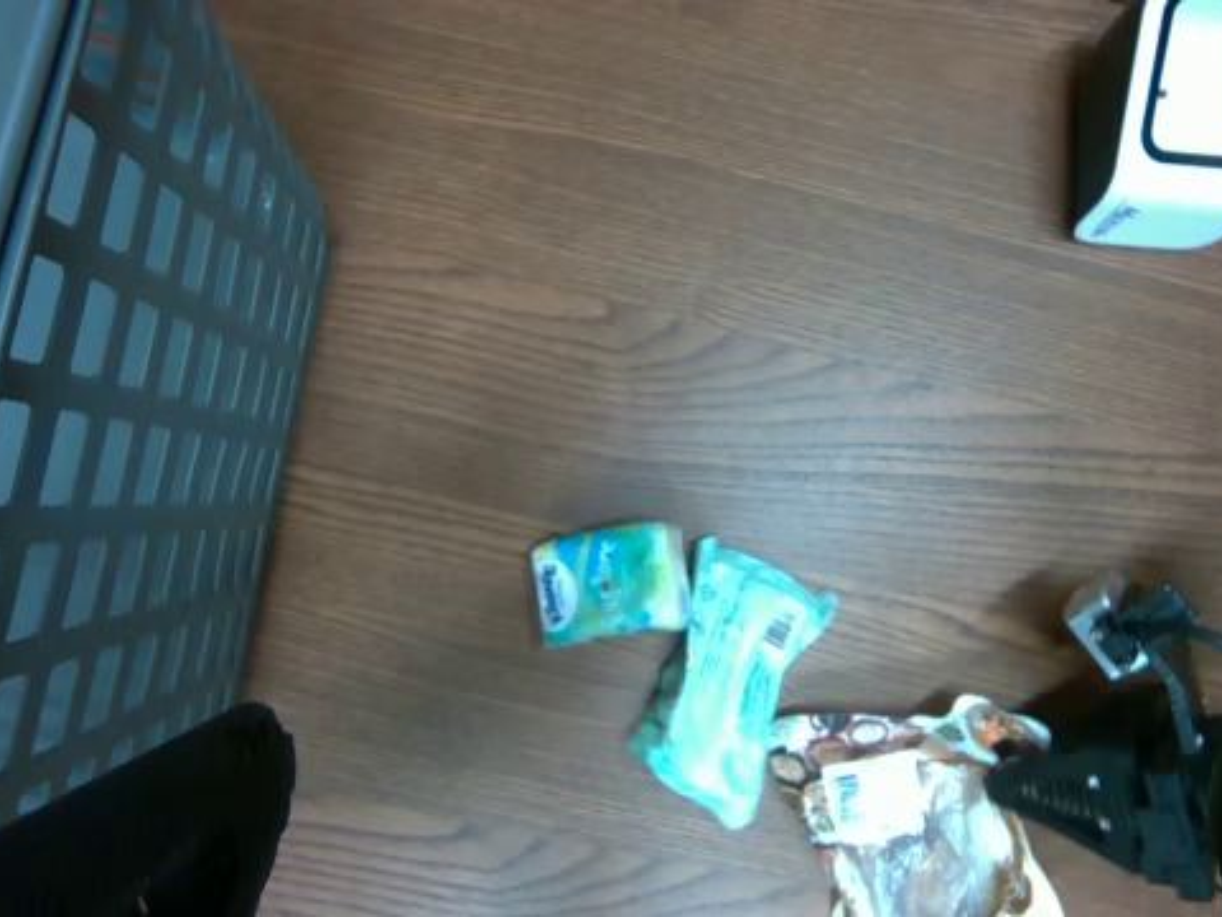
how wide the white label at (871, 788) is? around 49 millimeters
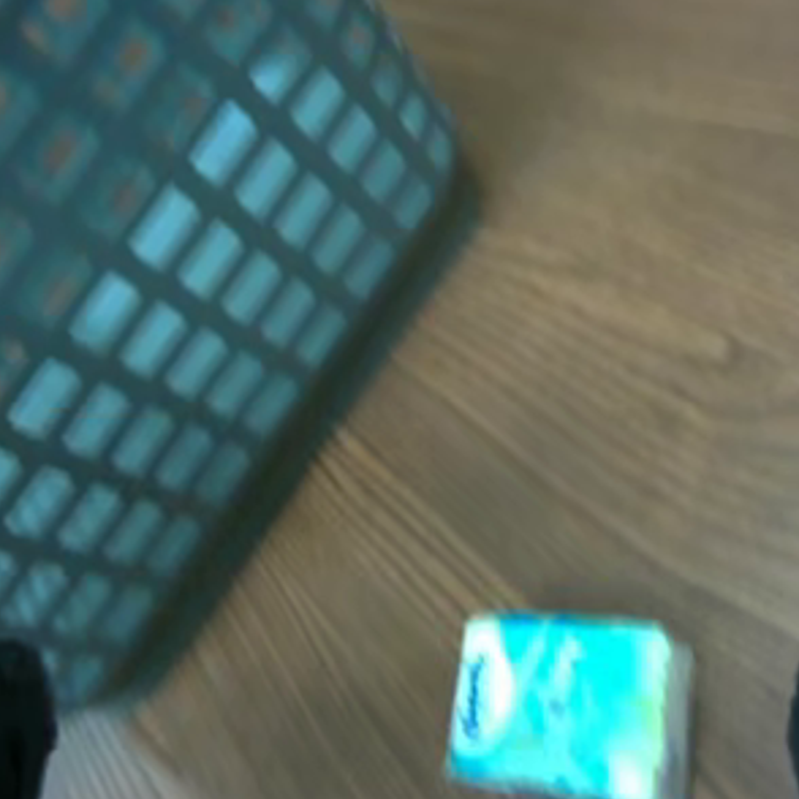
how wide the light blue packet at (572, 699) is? around 52 millimeters
